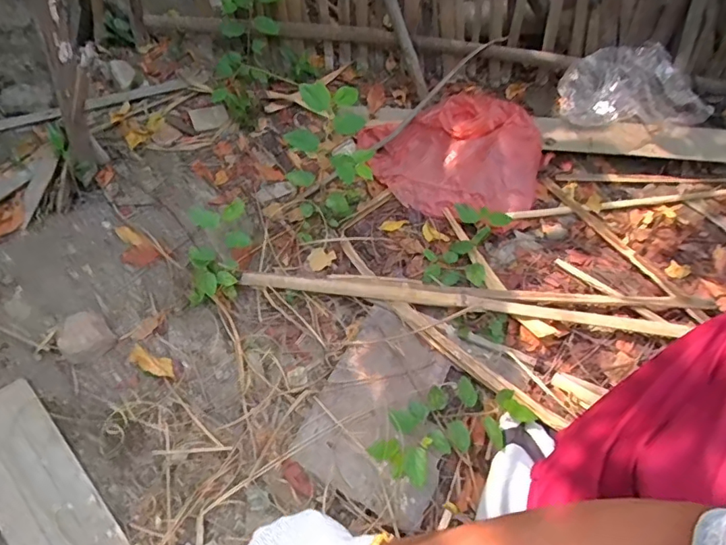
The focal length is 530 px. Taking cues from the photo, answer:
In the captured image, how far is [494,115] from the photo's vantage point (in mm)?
1178

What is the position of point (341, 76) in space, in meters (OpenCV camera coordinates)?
(-0.057, -0.509, 1.371)

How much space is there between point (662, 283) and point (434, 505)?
628mm

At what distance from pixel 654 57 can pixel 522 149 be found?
1.138 feet

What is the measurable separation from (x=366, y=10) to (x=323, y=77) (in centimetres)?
19.1

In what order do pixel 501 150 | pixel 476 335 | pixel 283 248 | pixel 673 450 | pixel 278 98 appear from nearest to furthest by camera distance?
pixel 673 450 < pixel 476 335 < pixel 283 248 < pixel 501 150 < pixel 278 98

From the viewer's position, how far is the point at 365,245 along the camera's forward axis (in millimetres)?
1044

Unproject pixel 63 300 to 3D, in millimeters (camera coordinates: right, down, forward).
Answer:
(-505, 47, 887)

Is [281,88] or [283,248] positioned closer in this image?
[283,248]

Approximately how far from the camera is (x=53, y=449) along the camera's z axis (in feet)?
2.397

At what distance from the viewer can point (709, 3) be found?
1071mm

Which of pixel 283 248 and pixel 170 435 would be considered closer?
pixel 170 435

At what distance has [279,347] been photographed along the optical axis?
2.908ft

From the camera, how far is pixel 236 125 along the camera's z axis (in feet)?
4.071

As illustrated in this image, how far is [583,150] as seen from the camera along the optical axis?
3.903 ft

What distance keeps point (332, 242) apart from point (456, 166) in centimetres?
31.9

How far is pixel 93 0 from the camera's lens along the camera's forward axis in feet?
4.158

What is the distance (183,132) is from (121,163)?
0.164 m

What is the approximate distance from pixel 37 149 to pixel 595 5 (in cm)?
122.7

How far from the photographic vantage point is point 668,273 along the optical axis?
1042 millimetres

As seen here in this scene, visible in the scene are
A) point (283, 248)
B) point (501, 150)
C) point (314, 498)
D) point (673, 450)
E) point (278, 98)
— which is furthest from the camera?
point (278, 98)

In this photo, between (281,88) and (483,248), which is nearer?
(483,248)

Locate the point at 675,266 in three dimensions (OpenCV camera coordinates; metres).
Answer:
(0.615, -0.012, 1.045)
